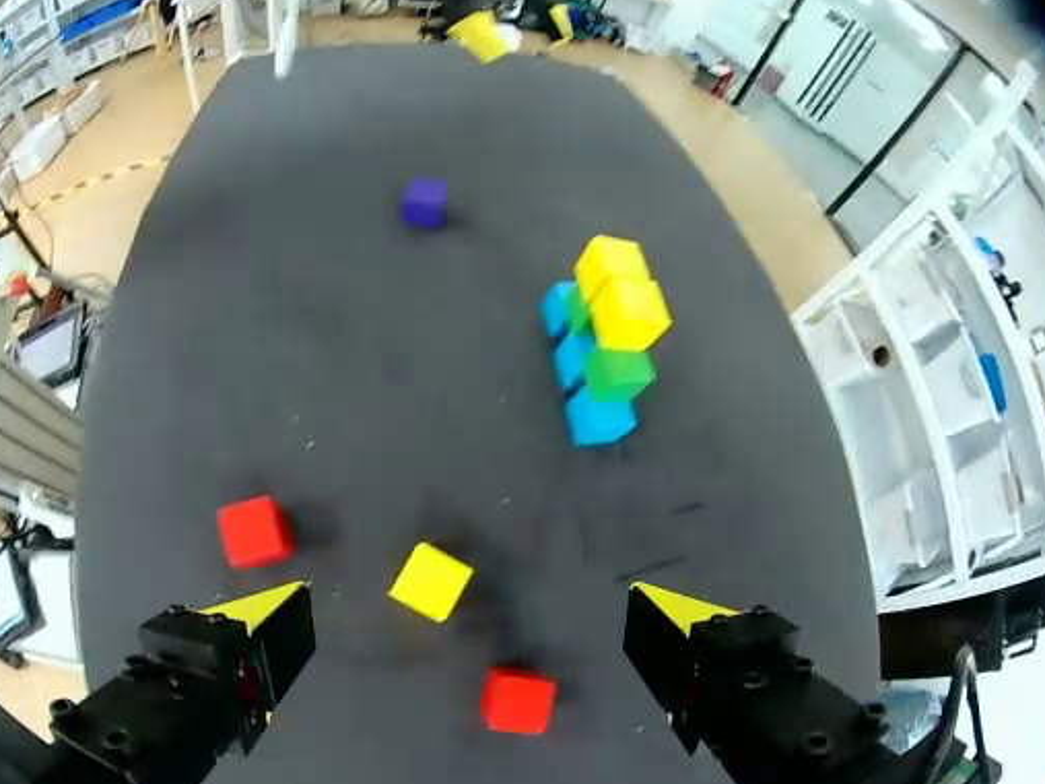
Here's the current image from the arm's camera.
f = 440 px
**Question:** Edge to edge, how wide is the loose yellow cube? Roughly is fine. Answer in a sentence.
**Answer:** From the image, the width of the loose yellow cube is estimated at 0.03 meters.

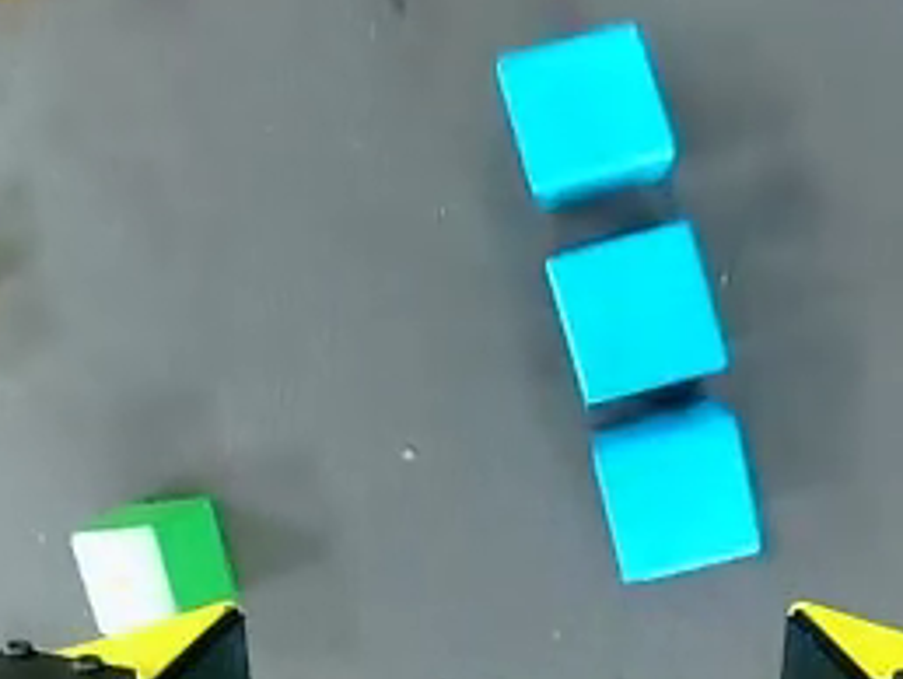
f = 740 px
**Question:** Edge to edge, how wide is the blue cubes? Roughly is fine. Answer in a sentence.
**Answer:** From the image, the width of the blue cubes is estimated at 0.03 meters.

